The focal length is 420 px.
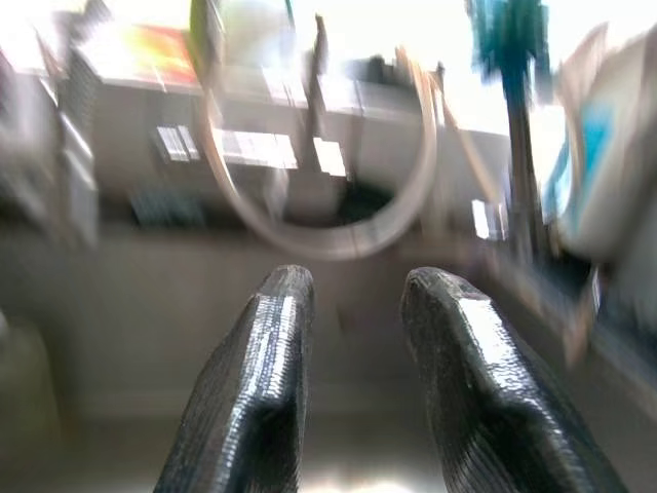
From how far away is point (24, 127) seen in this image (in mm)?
382

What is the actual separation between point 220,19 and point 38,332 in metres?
0.337

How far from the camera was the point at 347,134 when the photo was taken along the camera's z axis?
426mm

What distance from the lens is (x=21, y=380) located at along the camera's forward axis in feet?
1.246

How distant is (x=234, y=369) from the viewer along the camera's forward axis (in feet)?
0.203

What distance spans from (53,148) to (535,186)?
1.413 feet

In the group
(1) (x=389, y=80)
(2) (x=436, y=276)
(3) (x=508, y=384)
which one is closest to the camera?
(3) (x=508, y=384)

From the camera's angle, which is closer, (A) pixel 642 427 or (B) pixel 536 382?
(B) pixel 536 382

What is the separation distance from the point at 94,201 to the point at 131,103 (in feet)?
0.331

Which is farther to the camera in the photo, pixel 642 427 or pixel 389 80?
pixel 389 80

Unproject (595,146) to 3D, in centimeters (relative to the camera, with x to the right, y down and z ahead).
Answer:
(25.1, -9.6, 38.5)

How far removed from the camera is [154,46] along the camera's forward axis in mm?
399

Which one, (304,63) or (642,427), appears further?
(304,63)

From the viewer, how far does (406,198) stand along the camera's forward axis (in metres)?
0.454

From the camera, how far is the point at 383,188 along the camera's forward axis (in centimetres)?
46.6

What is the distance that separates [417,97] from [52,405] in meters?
0.506

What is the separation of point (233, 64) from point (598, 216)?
0.391 metres

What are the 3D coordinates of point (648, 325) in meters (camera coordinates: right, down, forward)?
(0.252, 0.062, 0.324)

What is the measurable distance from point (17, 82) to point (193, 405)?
0.446m

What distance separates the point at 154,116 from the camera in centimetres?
38.9

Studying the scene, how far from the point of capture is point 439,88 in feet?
1.480

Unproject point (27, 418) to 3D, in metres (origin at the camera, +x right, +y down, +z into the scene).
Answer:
(-0.306, 0.171, 0.407)

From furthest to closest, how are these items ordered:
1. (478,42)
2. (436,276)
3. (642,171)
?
(642,171), (478,42), (436,276)
